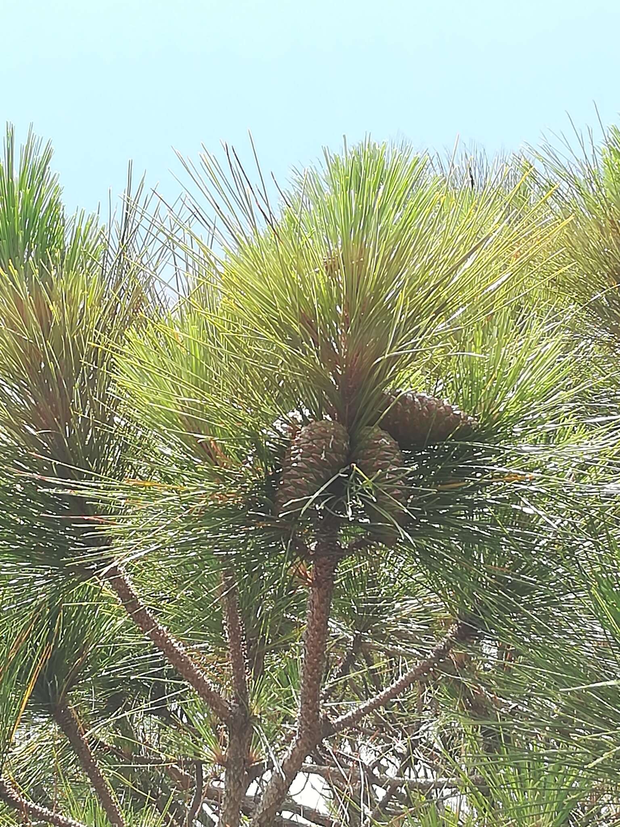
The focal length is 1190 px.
Q: how long the cluster of pine cone at (368, 456) is?
A: 7.5 inches
Q: Quick check: width of the tree branch at (164, 642)?
A: 0.8 inches
Q: Give me a length estimate for the pine cone at (384, 481).
A: 4.1 inches
Q: From where this photo was taken, how far away is the tree branch at (164, 642)?
A: 48.4 inches
